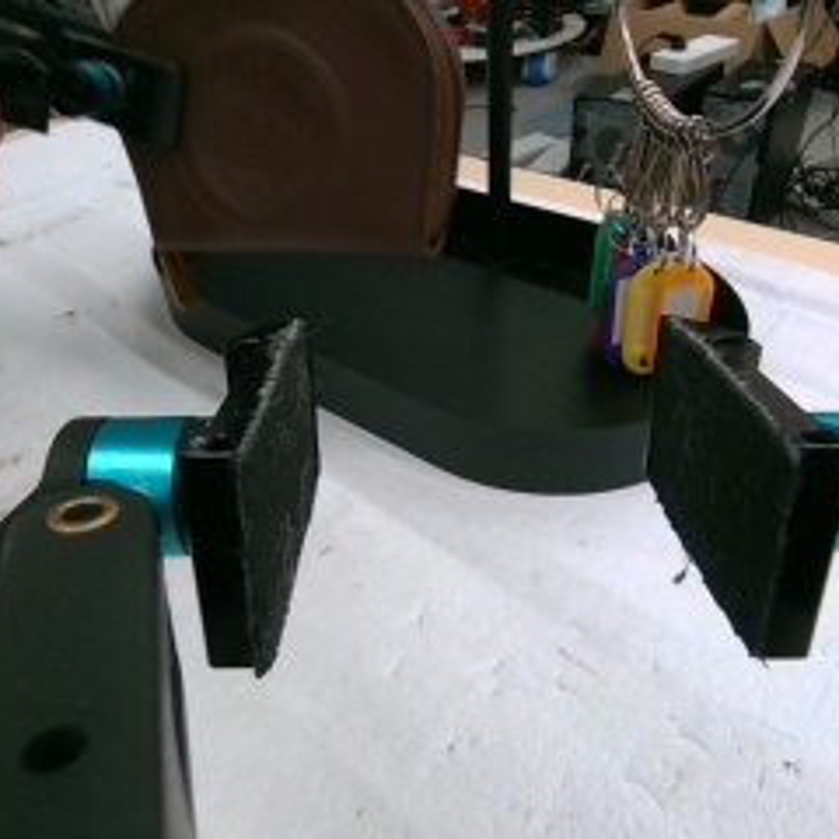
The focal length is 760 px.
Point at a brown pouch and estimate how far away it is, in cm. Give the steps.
Location: (305, 166)
Edges: (183, 125), (459, 125)
Apparent size = 459 − 183 = 276 px
Actual size ≈ 8.8 cm
Depth = focal length × actual size / apparent size = 760 × 8.8 / 276 = 24.2 cm
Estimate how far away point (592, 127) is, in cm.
155.9
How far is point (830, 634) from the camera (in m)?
0.22
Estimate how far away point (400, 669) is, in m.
0.22
